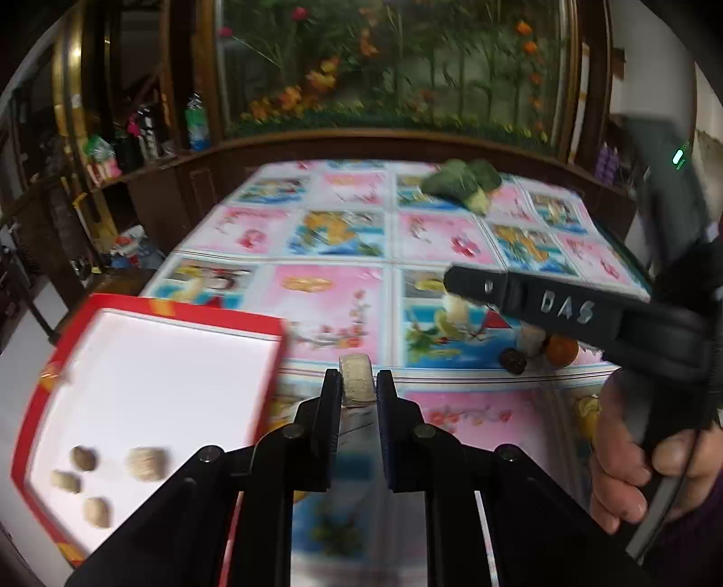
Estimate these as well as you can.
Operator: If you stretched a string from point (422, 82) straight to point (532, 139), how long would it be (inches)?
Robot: Around 24.4 in.
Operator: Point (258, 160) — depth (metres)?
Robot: 1.183 m from the camera.
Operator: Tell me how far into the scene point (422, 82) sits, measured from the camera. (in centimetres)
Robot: It's 96.4 cm away.
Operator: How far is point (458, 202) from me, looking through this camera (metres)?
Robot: I'd say 0.457 m.
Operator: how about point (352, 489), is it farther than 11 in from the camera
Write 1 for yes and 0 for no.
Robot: 0
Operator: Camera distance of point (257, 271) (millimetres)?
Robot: Maybe 315 mm.
